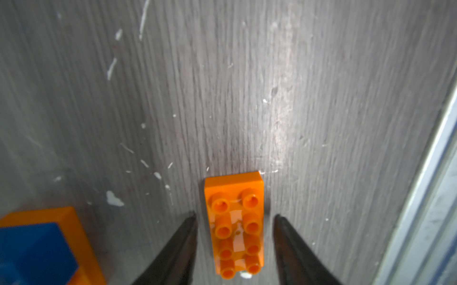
What's the planar correction from the current tool axis to the orange oblong lego brick at [236, 224]? A rough figure will do.
Right by 2 millimetres, up by 6 millimetres

